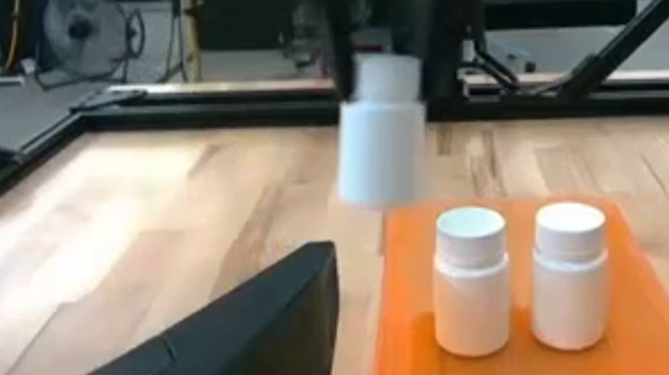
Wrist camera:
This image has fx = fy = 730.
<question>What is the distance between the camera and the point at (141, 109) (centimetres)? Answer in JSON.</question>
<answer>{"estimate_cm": 80.6}</answer>
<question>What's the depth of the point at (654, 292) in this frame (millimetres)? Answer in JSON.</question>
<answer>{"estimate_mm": 315}</answer>
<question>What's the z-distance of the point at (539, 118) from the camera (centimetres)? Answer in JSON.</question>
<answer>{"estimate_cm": 74.0}</answer>
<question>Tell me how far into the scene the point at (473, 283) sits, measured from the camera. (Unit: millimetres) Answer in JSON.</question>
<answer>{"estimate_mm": 370}</answer>
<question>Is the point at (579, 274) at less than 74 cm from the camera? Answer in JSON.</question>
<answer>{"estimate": true}</answer>
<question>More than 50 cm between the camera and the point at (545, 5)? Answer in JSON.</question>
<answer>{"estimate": true}</answer>
